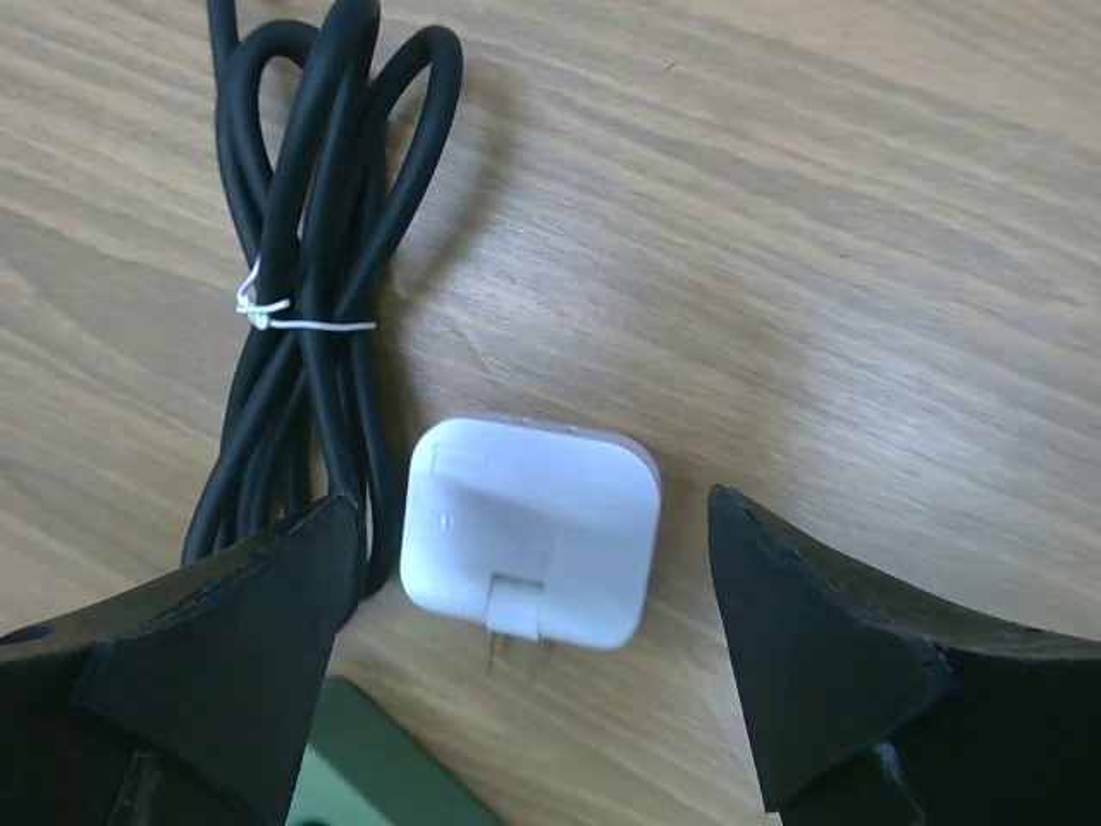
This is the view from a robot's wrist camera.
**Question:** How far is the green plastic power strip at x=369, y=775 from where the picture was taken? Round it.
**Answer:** 7 inches

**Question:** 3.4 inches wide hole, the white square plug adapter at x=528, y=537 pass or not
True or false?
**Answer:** true

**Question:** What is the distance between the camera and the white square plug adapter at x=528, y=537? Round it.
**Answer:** 7 inches

